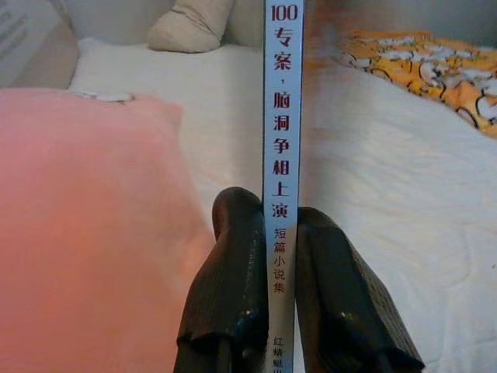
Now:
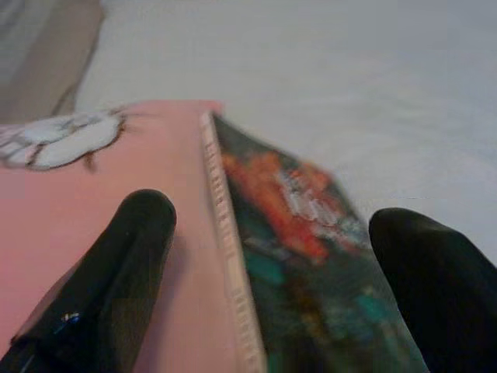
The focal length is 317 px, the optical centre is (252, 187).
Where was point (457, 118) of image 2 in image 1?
[328, 144]
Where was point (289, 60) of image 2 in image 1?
[229, 102]
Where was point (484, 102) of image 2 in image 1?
[345, 139]
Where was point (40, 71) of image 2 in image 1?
[34, 79]
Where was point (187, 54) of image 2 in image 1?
[153, 88]
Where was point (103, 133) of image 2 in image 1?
[121, 94]
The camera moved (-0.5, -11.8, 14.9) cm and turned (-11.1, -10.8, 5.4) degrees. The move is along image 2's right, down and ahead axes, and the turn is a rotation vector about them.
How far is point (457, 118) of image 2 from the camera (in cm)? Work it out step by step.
Match in image 1: (328, 144)
Lens distortion: small
Corrected for the turn = (328, 144) rotated by (11.1, 10.8, -5.4) degrees = (393, 63)
Parallax in x = 393 - 457 = -64 px
Pixels from centre = 393 - 252 = 141 px
Depth = (focal length · move right - pixels from centre · move ahead) / parallax = (317 · (-0.5) - 141 · 14.9) / (-64) = (-158.5 - 2100.9) / (-64) = -2259.4 / (-64) = 35.3 cm
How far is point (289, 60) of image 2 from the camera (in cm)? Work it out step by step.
Match in image 1: (229, 102)
Lens distortion: small
Corrected for the turn = (229, 102) rotated by (11.1, 10.8, -5.4) degrees = (278, 31)
Parallax in y = 31 - 60 = -29 px
Pixels from centre = 31 - 187 = -156 px
Depth = (focal length · move down - pixels from centre · move ahead) / parallax = (317 · (-11.8) - (-156) · 14.9) / (-29) = (-3740.6 - (-2324.4)) / (-29) = -1416.2 / (-29) = 48.8 cm
